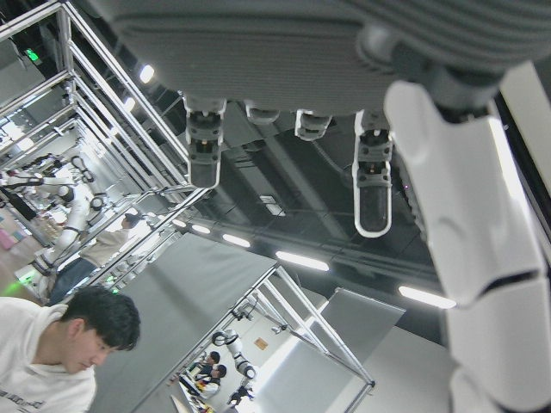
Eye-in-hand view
- Estimate the camera's range to the point at (x=470, y=53). Use centimeters. A rough figure will do. Spell it out.
- Seven centimetres
- When you look at this photo, can you tell me which of the two, the point at (x=134, y=394) or the point at (x=351, y=64), is positioned farther away from the camera that took it?
- The point at (x=134, y=394)
- For this image, determine the depth of the point at (x=492, y=382). Use centimeters. A rough figure will do. Spell it out.
- Ten centimetres
